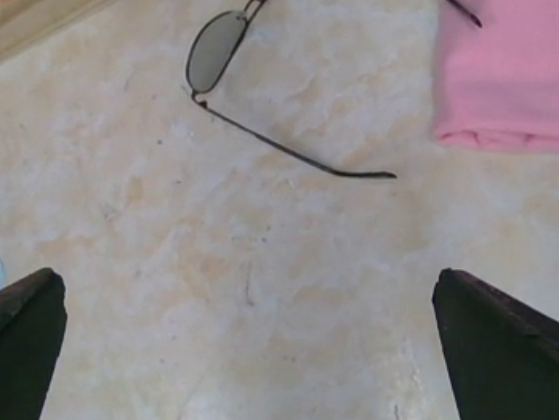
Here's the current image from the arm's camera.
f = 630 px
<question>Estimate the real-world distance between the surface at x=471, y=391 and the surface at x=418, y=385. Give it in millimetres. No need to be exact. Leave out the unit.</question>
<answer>236</answer>
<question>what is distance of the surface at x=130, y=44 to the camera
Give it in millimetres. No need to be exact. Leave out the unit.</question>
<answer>469</answer>
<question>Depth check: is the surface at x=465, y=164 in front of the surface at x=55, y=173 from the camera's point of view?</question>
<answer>Yes</answer>
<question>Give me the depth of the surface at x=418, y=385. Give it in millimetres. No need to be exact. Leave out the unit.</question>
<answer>351</answer>
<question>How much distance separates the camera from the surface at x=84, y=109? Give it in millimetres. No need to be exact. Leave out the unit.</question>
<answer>474</answer>
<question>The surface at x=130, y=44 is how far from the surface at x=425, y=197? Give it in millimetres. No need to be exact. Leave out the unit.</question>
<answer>251</answer>
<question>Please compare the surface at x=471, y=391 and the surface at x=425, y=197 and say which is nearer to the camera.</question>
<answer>surface at x=471, y=391</answer>
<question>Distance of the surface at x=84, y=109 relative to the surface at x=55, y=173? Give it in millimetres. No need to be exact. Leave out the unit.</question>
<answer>53</answer>
